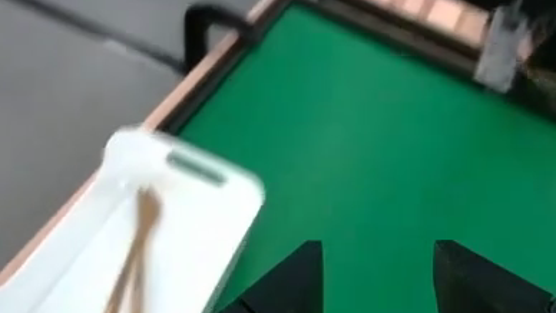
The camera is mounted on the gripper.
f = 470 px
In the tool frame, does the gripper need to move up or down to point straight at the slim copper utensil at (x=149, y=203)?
down

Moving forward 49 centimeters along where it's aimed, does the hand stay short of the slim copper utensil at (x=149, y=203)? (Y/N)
N

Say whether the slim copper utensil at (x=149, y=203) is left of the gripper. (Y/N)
Y

